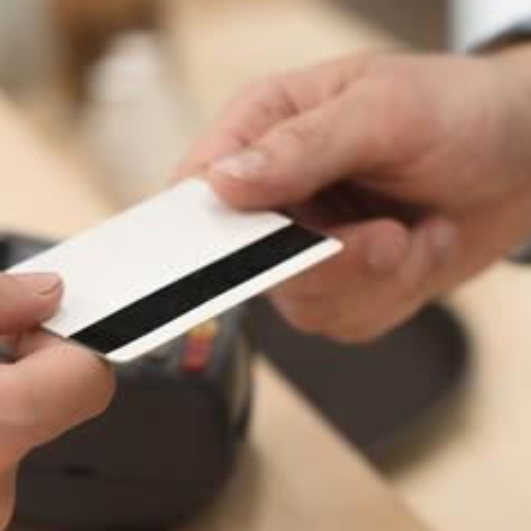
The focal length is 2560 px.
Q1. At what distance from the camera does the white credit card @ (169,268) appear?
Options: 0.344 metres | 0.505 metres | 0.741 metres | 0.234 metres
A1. 0.741 metres

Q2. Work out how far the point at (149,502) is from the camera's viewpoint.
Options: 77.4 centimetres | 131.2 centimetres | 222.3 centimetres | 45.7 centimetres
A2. 77.4 centimetres

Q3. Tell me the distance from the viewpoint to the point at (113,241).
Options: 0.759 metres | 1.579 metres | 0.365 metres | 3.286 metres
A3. 0.759 metres

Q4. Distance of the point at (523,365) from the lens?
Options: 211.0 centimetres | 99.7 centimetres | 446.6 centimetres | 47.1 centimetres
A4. 99.7 centimetres

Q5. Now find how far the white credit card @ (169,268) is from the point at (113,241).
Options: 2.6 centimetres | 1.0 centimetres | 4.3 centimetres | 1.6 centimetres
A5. 2.6 centimetres

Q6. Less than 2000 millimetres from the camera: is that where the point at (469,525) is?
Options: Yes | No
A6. Yes

